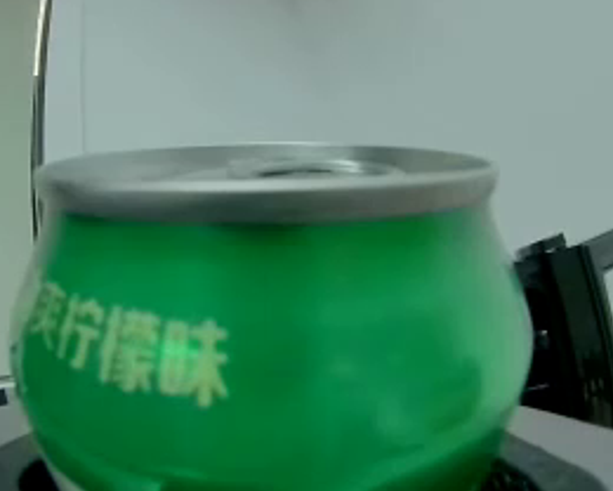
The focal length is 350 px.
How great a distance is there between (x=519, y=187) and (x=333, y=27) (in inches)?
39.49

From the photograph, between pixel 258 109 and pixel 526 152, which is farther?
pixel 258 109

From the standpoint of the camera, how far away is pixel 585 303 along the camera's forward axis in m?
0.334

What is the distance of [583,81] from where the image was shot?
81.3 centimetres

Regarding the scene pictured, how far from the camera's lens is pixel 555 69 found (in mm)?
863

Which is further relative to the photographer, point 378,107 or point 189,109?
point 378,107

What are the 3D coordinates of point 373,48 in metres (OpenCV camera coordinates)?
(0.278, -0.779, 1.294)

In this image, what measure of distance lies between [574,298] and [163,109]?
103.4cm

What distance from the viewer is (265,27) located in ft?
4.309

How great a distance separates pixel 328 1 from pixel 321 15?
0.238 ft

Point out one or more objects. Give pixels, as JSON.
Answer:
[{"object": "can", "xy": [262, 331]}]

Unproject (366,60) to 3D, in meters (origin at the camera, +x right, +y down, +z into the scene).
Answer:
(0.252, -0.744, 1.329)

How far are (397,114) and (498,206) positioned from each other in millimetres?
502

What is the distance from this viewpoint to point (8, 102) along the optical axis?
0.840m

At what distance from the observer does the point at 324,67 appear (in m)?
1.459

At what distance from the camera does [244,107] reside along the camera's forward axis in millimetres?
1131

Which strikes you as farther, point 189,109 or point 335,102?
point 335,102

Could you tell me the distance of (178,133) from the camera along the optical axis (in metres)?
0.954
